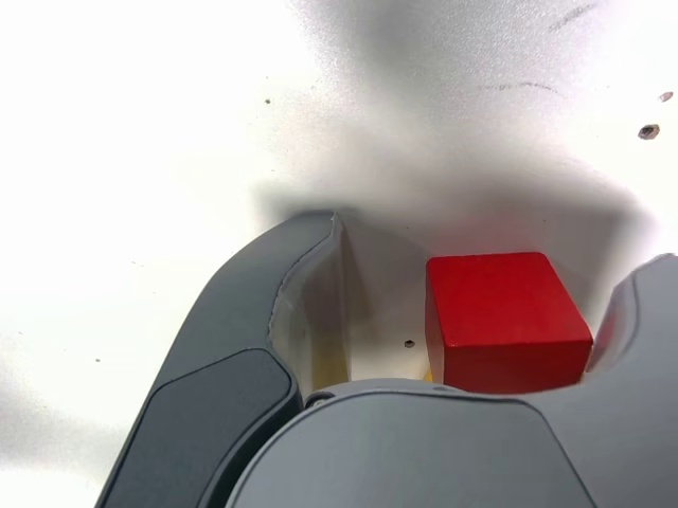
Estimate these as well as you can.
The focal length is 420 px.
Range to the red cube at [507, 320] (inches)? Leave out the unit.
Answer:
4.5
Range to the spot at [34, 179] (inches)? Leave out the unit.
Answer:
5.2
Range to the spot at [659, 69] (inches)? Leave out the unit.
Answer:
4.1
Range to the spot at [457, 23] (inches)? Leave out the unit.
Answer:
4.0
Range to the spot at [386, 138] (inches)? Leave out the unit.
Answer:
4.7
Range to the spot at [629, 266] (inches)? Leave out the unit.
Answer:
5.6
